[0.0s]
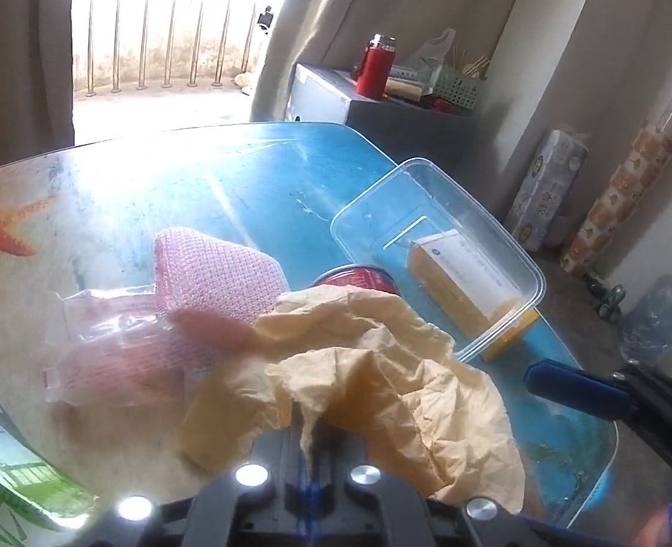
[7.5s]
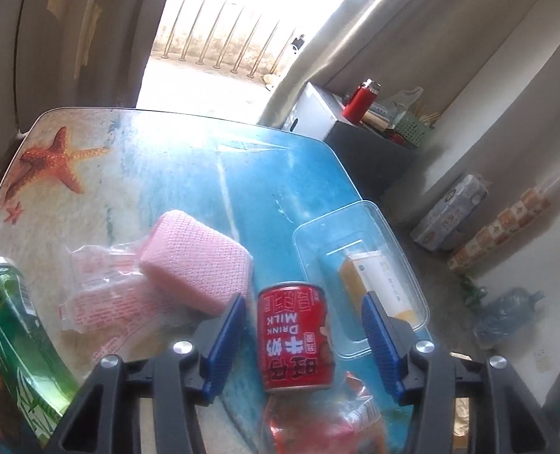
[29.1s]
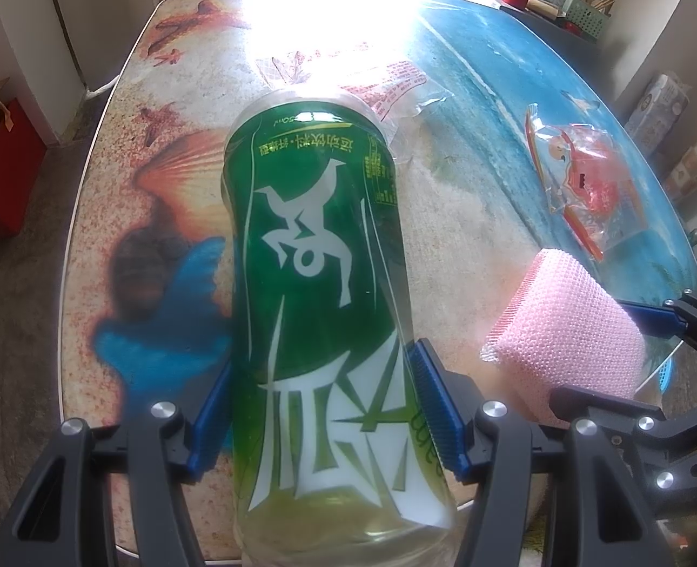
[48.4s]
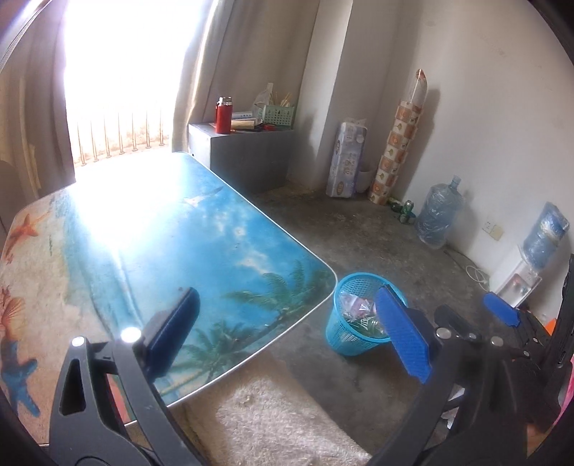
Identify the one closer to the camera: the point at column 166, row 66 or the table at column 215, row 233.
The table at column 215, row 233.
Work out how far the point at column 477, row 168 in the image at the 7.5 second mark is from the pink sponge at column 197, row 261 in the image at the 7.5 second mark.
Roughly 147.7 centimeters.
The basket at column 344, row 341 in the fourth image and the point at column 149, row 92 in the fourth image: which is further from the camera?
The point at column 149, row 92 in the fourth image.
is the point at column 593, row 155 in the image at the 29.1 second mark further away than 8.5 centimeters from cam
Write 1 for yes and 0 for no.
1
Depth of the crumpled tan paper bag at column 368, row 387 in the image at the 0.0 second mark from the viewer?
Roughly 11.6 centimeters.
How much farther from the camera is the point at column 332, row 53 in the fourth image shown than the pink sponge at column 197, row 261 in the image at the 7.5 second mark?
77.2 centimeters.
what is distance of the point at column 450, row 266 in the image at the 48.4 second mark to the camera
Roughly 112.4 centimeters.
